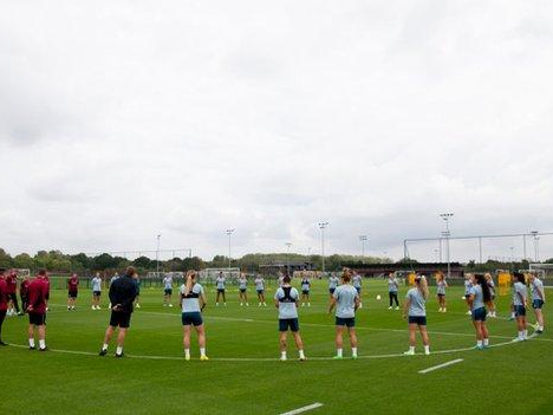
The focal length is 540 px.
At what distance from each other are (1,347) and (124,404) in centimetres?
830

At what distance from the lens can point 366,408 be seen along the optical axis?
8433 mm

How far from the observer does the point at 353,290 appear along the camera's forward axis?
13.5 metres

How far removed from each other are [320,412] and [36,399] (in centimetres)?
472

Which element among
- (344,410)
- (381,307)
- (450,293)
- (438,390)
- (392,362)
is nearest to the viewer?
(344,410)

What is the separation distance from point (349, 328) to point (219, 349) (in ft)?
12.3

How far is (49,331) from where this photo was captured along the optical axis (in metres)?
18.8

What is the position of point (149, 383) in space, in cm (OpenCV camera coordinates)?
(-242, 336, 1014)

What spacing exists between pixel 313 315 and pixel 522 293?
36.1 ft

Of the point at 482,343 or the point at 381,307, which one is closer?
the point at 482,343

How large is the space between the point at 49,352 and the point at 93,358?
168 centimetres

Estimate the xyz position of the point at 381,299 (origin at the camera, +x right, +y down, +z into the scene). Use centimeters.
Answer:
(767, 680, 4014)

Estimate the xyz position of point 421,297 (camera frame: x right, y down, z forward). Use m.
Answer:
(3.70, 2.31, 14.05)

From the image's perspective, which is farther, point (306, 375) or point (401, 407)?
point (306, 375)

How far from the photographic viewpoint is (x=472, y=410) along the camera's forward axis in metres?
8.40

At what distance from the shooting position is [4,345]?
49.4 feet

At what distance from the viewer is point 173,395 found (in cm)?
919

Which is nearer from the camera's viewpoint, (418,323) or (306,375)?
(306,375)

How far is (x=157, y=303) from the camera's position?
117ft

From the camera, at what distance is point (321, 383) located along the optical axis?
10328mm

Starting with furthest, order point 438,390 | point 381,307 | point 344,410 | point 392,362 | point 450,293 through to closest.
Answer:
point 450,293 → point 381,307 → point 392,362 → point 438,390 → point 344,410

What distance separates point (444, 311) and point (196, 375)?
2066 centimetres

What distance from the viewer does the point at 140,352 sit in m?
14.1
